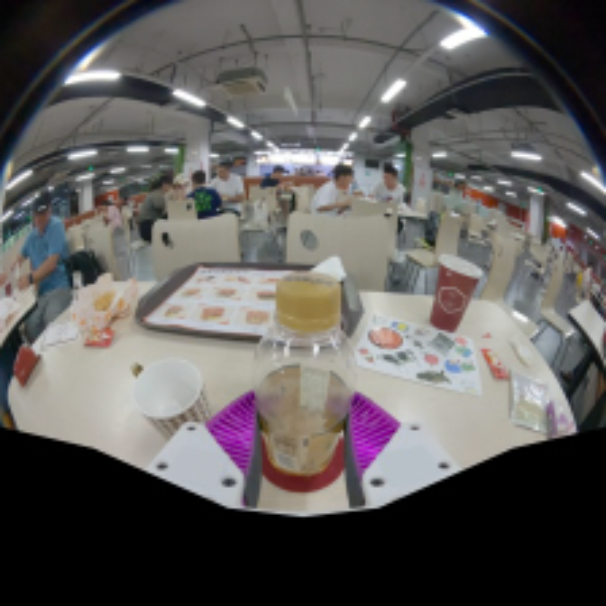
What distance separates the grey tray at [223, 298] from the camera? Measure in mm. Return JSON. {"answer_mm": 443}
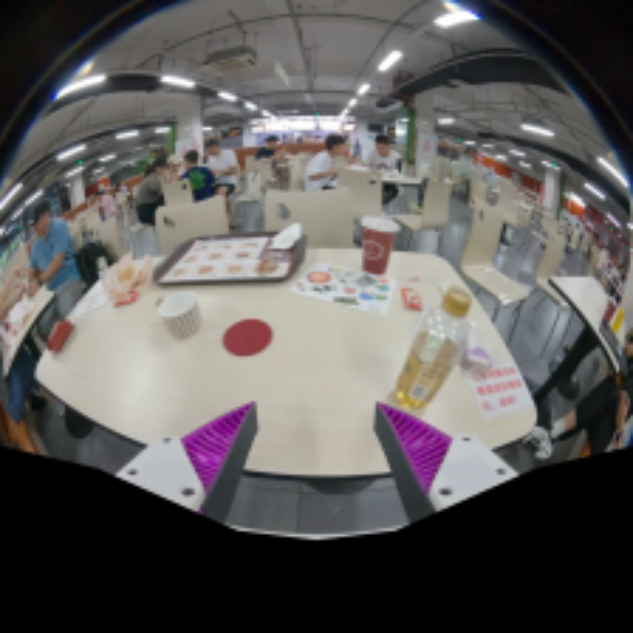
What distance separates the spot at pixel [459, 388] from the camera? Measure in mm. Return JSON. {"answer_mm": 325}
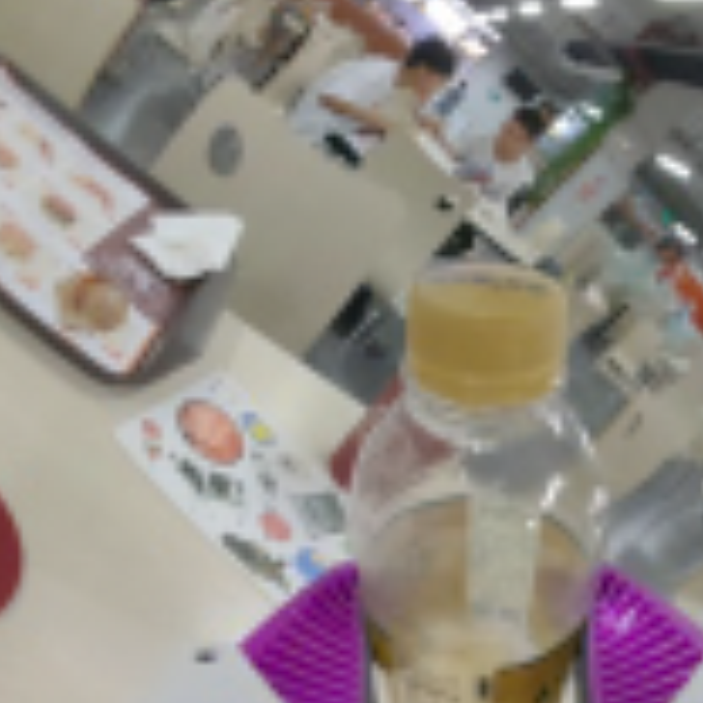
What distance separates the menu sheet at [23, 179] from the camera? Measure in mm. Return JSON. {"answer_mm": 447}
